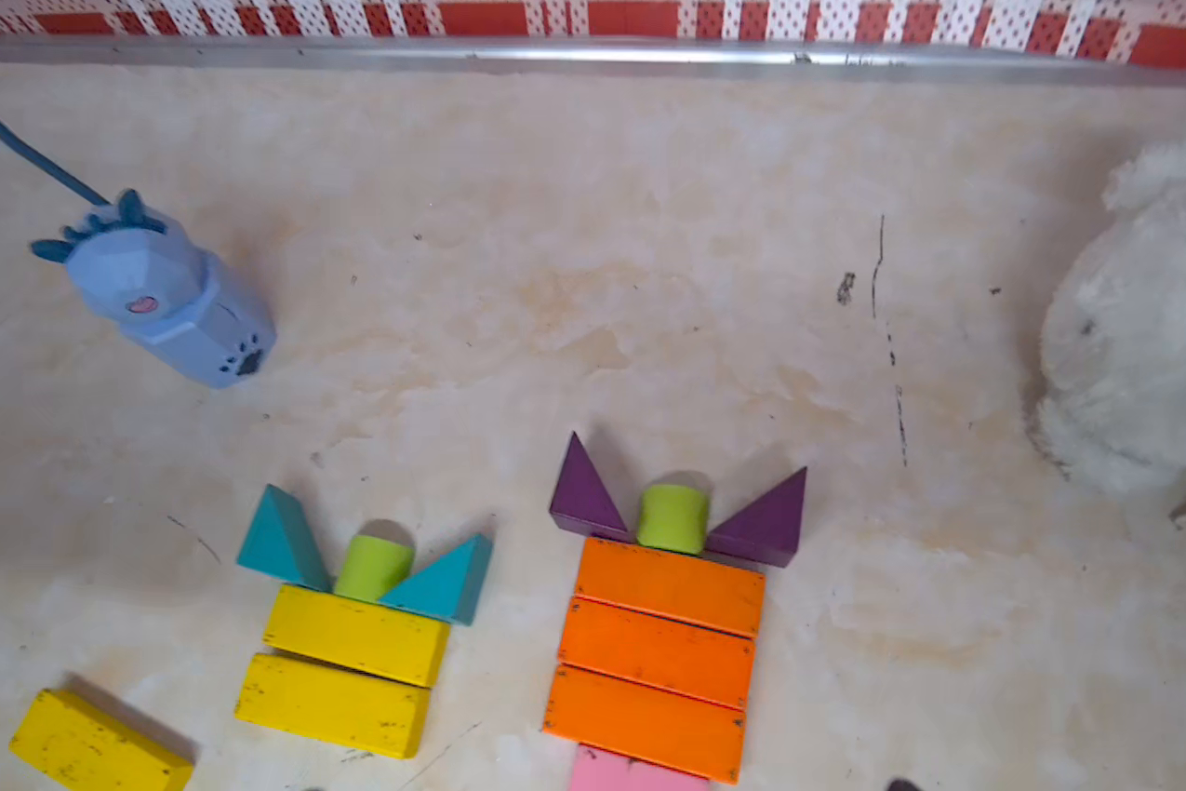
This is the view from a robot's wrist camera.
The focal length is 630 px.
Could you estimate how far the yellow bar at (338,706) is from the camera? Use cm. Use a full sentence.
The z-distance from the camera to the yellow bar at (338,706) is 30.0 centimetres.
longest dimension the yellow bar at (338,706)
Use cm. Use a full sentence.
End to end, the yellow bar at (338,706) spans about 9.3 centimetres.
